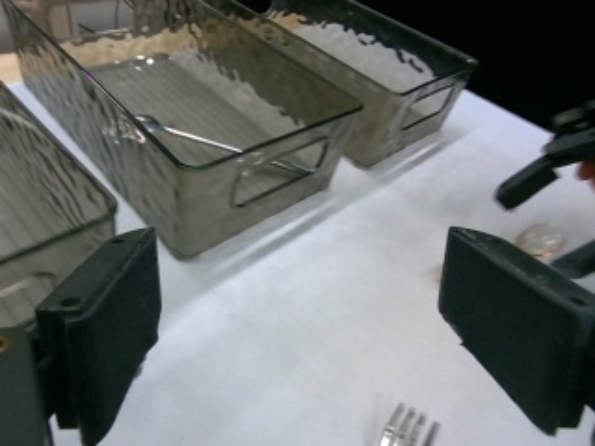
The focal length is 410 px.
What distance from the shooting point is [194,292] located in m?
0.239

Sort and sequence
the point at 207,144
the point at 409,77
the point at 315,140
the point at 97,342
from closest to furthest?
the point at 97,342
the point at 315,140
the point at 207,144
the point at 409,77

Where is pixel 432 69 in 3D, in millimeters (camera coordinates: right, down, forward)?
(142, -163, 439)

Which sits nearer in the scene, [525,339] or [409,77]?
[525,339]

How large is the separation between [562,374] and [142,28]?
44.8 cm

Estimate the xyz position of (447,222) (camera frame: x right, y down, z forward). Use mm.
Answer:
(124, -1, 346)

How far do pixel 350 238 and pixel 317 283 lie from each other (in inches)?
2.12

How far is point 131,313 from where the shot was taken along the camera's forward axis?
3.07 inches

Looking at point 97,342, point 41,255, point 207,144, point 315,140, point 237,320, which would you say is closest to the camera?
point 97,342

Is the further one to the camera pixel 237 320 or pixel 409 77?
pixel 409 77

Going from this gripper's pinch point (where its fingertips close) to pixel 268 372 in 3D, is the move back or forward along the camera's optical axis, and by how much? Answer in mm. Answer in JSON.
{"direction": "forward", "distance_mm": 102}

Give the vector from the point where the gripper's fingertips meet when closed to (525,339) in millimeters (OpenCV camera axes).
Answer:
(41, 14, -37)

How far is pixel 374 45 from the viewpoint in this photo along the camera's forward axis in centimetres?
47.3

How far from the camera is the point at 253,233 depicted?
284 millimetres

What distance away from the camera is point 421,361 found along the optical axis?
24.5 centimetres

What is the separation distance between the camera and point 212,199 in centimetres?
22.8

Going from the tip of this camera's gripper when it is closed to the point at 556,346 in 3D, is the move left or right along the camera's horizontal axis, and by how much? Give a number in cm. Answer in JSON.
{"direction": "right", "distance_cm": 4.2}

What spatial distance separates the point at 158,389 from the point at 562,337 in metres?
0.180

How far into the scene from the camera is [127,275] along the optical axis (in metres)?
0.076

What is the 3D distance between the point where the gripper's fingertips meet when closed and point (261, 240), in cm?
16.9

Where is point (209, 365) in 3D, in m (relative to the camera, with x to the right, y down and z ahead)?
(-0.047, 0.075, 0.210)

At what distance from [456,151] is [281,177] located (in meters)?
0.210

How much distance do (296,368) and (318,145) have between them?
0.146 meters

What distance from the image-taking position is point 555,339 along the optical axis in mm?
71

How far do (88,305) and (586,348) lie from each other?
81 mm

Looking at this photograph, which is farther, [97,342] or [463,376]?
[463,376]

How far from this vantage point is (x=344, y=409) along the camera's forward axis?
21.2cm
